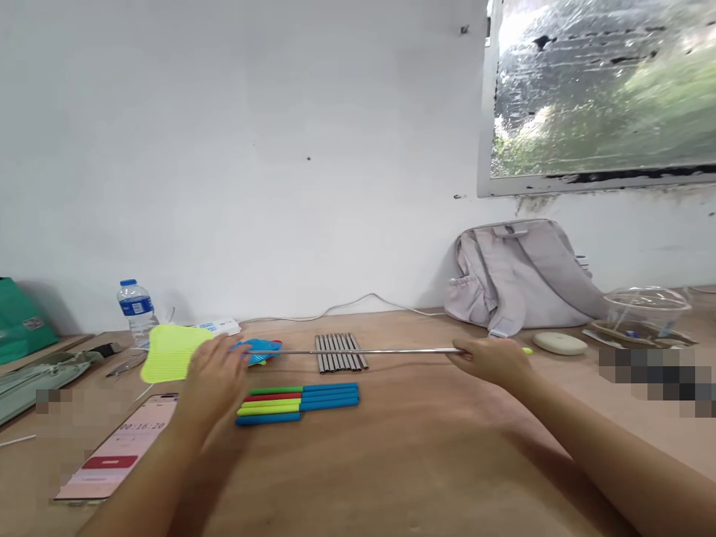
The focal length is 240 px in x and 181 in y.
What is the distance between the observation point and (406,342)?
572mm

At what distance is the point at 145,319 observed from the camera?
1.803 ft

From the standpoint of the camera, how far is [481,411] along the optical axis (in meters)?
0.376

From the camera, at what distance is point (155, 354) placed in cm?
31.4

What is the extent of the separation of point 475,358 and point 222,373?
34.0cm

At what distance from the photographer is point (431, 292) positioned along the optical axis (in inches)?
31.10

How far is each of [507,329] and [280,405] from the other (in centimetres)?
50.5

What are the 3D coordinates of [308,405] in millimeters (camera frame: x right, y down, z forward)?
(-77, 280, 356)

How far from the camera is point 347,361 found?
1.584ft

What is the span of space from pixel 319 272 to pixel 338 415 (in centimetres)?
45.5

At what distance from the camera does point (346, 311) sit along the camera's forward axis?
0.753 metres

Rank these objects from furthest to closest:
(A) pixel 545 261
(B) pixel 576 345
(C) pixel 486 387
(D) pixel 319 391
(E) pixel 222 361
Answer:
(A) pixel 545 261 → (B) pixel 576 345 → (C) pixel 486 387 → (D) pixel 319 391 → (E) pixel 222 361

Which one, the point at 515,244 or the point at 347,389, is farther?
the point at 515,244

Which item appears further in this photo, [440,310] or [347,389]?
[440,310]

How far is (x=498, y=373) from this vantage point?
34.4 cm

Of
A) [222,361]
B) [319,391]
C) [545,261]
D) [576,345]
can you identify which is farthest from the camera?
[545,261]

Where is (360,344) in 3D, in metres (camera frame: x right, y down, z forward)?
(0.002, 0.234, 0.559)

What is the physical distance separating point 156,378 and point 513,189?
1.072 metres

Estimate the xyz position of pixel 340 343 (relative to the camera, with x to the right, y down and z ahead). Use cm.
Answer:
(-4.3, 23.4, 55.7)

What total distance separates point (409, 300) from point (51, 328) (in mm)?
1115

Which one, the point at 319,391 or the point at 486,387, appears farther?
the point at 486,387

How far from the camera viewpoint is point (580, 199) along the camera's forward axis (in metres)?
0.827

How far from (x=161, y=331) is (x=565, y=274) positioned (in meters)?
0.879
